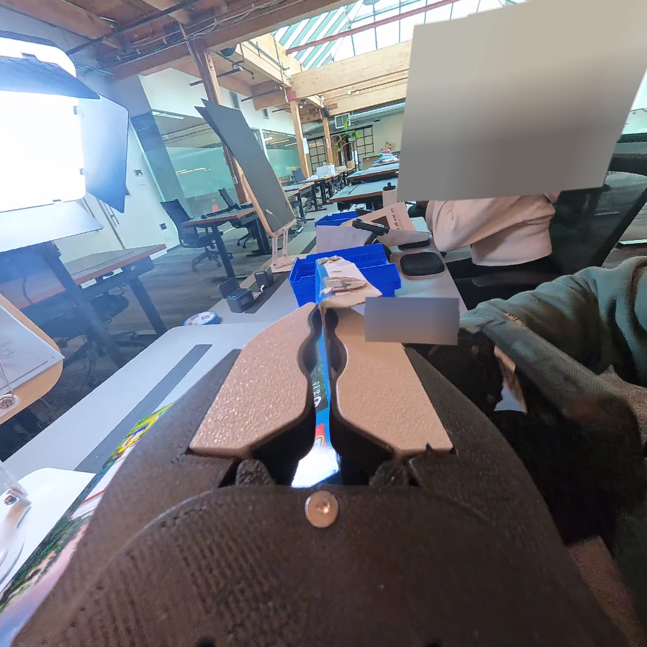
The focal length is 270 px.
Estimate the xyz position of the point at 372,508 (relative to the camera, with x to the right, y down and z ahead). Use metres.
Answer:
(0.009, 0.034, 0.050)

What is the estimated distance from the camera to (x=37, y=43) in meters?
0.363

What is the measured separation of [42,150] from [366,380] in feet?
2.237

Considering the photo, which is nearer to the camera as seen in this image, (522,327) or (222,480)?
(222,480)

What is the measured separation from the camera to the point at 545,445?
0.445ft

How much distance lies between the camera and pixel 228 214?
10.297 ft

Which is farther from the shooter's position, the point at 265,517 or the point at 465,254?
the point at 465,254

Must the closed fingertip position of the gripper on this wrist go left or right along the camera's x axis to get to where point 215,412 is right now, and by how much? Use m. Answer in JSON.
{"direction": "left", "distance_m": 0.028}

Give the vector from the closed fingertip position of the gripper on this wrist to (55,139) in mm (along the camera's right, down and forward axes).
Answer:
(-447, -297, 308)

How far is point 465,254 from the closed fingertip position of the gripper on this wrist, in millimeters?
1016

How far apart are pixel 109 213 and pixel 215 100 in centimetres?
261.2

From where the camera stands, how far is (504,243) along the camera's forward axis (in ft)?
2.867

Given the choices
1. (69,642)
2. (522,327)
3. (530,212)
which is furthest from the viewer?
(530,212)

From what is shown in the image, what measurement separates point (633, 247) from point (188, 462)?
141.43 inches

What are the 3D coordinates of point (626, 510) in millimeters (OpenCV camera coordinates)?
(130, 80, 116)

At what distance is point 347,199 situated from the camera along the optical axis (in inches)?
103.85

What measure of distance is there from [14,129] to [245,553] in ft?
2.170

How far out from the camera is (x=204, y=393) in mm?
78

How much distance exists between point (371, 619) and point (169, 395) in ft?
1.787

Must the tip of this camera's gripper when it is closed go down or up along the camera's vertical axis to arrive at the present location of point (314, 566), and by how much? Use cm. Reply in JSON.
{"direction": "down", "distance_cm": 4.8}

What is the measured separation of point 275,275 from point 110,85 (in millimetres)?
6184

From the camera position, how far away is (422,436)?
0.067m

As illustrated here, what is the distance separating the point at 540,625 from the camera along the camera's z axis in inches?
1.50

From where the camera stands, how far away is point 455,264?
999 millimetres

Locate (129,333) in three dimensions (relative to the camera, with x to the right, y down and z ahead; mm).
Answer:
(-1727, 89, 2418)

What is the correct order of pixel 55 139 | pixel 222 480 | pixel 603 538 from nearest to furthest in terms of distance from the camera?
pixel 222 480 → pixel 603 538 → pixel 55 139

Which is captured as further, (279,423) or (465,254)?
(465,254)
